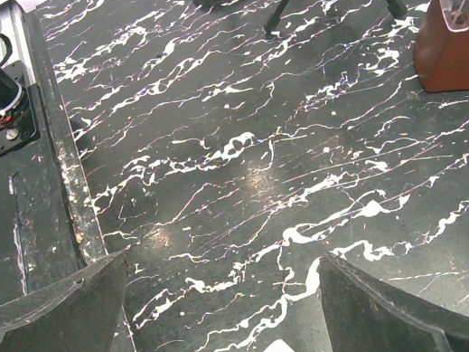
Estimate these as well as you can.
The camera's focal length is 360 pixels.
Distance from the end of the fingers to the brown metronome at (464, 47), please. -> It measures 327 mm.
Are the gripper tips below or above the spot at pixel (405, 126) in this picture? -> The gripper tips appear below the spot at pixel (405, 126) in the picture.
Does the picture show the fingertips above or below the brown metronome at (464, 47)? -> In the picture, the fingertips are below the brown metronome at (464, 47).
